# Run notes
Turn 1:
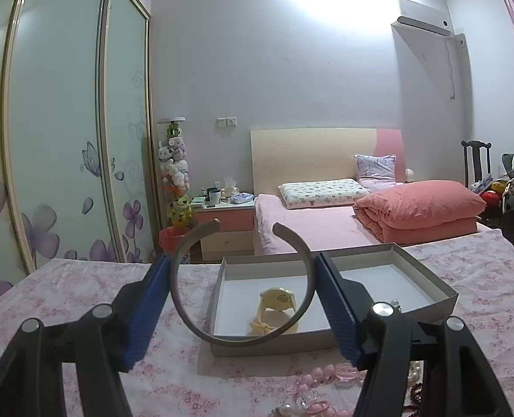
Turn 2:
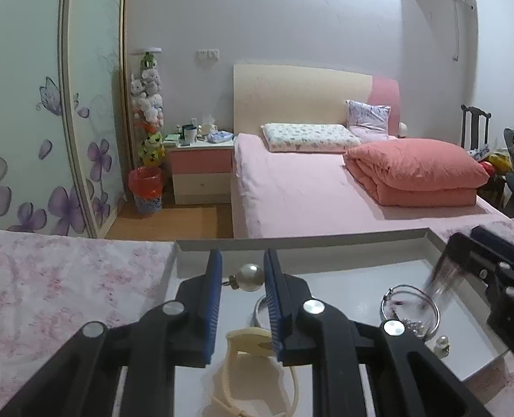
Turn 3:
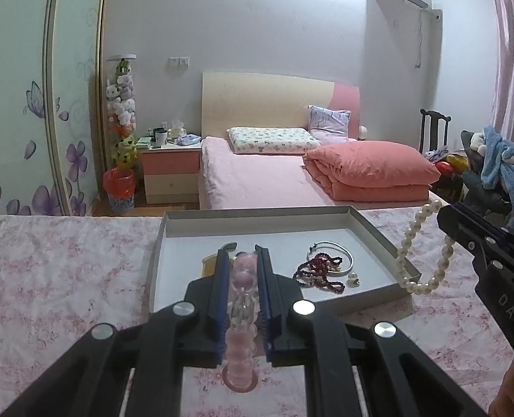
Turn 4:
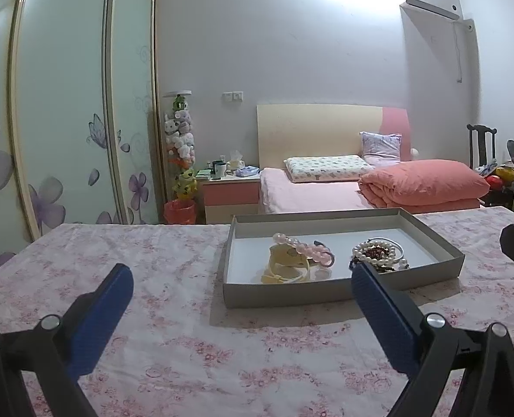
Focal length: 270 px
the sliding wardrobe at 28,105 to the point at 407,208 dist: 1.7 meters
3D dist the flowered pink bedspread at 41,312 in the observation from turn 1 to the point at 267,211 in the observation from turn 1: 1.6 meters
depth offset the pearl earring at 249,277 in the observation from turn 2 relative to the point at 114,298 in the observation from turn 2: -0.1 meters
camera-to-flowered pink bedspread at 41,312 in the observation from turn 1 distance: 0.3 meters
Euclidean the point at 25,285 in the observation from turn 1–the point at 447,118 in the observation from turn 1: 3.4 meters
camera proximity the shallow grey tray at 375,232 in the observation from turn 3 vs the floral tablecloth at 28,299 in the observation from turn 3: the floral tablecloth
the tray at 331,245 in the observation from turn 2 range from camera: 0.3 meters
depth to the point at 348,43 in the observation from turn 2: 1.8 meters
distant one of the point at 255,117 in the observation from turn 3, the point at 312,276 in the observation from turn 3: the point at 255,117 in the observation from turn 3
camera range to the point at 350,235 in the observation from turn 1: 1.4 meters
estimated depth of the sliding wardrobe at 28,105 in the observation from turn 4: 0.7 meters
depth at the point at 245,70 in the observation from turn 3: 2.0 meters
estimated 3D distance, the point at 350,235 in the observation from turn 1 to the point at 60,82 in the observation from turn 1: 1.7 meters
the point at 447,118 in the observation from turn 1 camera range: 2.3 meters
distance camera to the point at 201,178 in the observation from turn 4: 2.0 meters
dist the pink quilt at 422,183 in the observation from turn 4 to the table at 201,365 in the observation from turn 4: 1.3 meters
